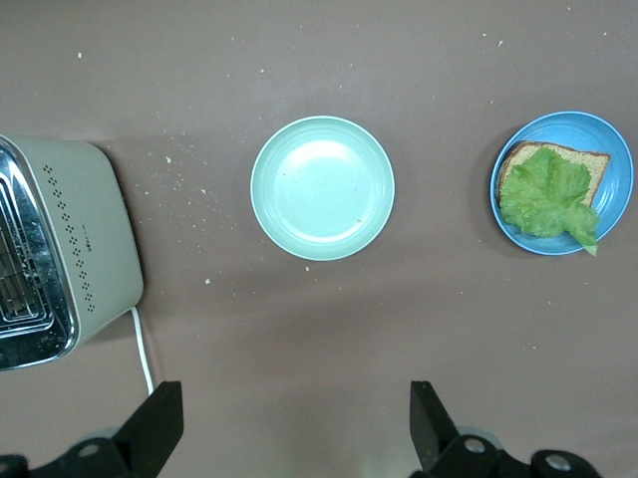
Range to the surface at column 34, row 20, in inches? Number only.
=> 20.1
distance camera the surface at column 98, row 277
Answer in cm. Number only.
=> 44.9
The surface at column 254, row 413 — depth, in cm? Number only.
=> 61.8
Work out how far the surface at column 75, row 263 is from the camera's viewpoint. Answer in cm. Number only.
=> 41.5
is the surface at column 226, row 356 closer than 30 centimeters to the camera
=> No
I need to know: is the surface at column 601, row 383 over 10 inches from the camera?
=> Yes
